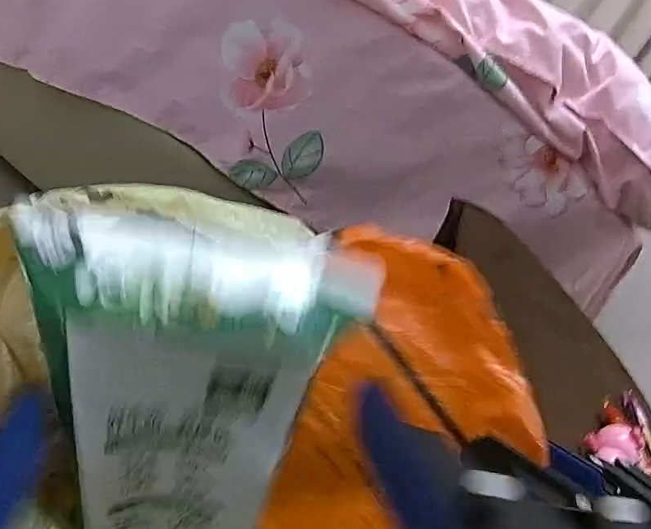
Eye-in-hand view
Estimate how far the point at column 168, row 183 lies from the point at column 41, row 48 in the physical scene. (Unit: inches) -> Around 10.9 inches, point to point.
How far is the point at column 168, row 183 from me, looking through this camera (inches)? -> It's about 24.6 inches away.
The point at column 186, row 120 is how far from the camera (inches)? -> Maybe 22.5 inches.
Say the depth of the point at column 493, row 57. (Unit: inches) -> That's 17.9 inches.
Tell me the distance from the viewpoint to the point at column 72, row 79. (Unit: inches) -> Around 23.0 inches.
